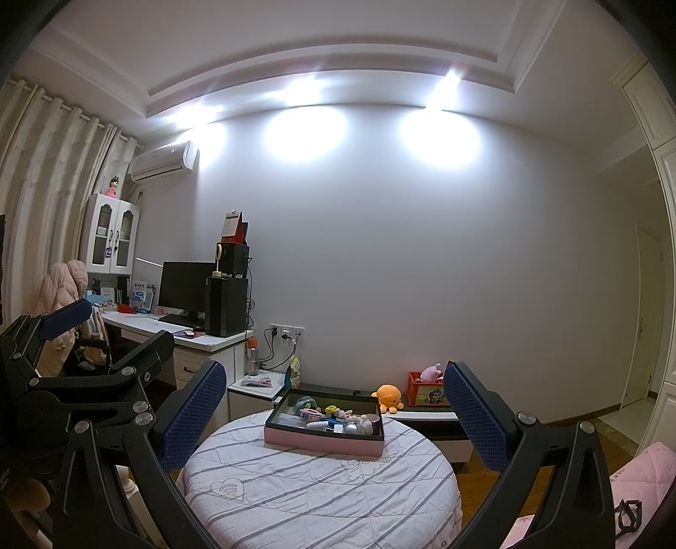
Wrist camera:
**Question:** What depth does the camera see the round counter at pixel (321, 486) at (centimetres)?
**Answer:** 39.4 centimetres

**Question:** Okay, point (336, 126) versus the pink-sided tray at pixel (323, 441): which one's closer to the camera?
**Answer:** the pink-sided tray at pixel (323, 441)

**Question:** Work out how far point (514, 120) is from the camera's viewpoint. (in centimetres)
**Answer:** 142.2 centimetres

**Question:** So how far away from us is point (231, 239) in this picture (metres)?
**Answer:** 1.554 metres

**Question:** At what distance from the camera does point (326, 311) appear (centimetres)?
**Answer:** 171.8 centimetres

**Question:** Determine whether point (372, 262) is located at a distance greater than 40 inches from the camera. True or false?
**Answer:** true

